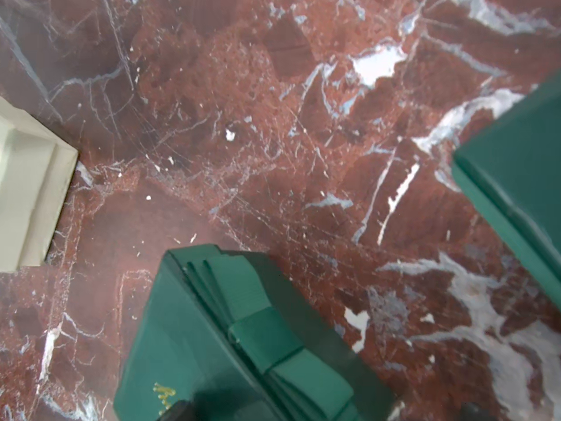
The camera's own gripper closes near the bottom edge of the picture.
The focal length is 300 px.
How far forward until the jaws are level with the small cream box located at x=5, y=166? 109 mm.
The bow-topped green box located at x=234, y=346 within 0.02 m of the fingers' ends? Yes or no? No.
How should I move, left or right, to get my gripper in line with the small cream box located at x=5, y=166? Left.
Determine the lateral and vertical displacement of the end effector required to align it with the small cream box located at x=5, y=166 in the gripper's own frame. Left by 186 mm and up by 48 mm.
